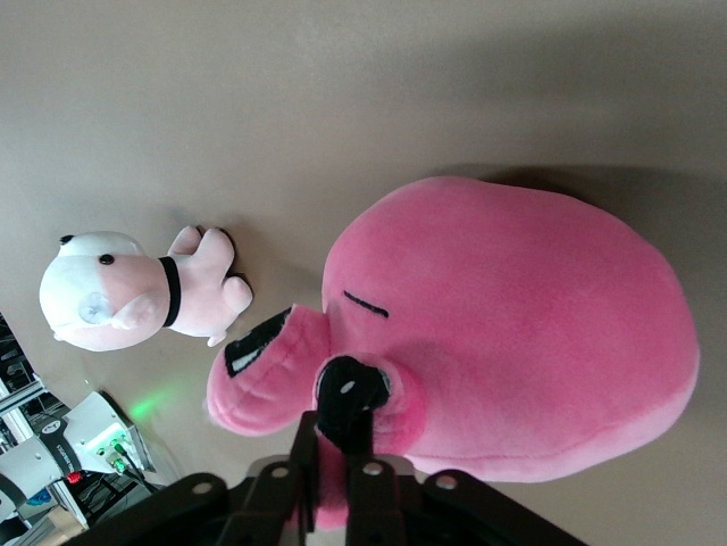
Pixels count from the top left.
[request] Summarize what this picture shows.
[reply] A black gripper is at a large pink plush toy on a plain beige surface, with a smaller pink and white plush toy nearby and part of a white robot arm at the lower left.
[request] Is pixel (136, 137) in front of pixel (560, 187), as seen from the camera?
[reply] no
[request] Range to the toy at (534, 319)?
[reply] 6.6 in
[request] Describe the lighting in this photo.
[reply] The lighting is soft and fairly dim, with gentle shadows on the surface and a small green glow at the lower left.
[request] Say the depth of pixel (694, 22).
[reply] 7.7 in
